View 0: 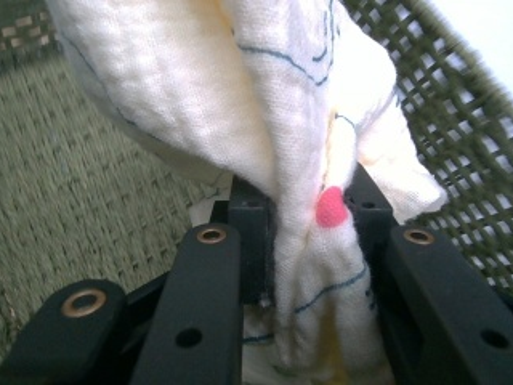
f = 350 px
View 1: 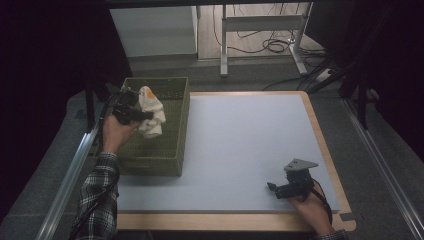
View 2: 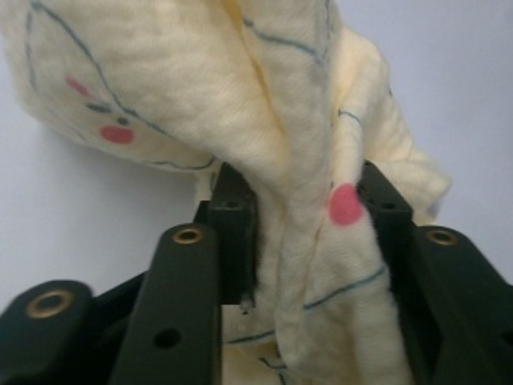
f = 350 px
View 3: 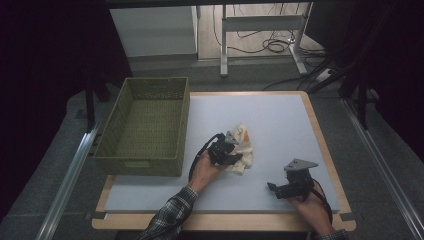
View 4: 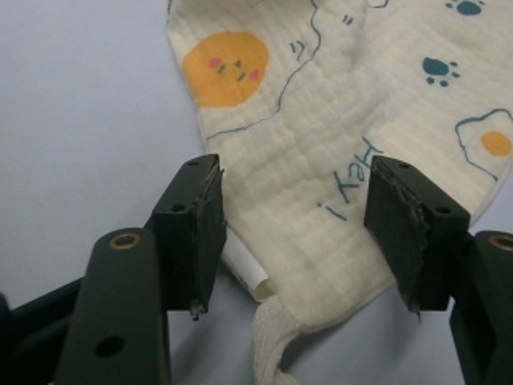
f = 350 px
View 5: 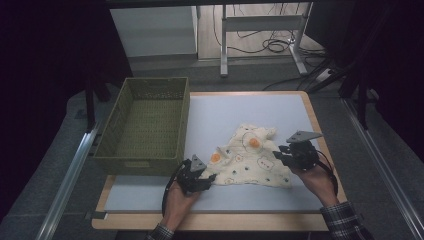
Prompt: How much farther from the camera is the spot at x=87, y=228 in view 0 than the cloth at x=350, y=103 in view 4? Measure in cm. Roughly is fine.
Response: 12

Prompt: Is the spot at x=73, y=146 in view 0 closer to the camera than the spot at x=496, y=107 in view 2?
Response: no

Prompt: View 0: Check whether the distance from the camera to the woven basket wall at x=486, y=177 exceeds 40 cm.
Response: no

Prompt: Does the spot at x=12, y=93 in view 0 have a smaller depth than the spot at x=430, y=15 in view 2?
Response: no

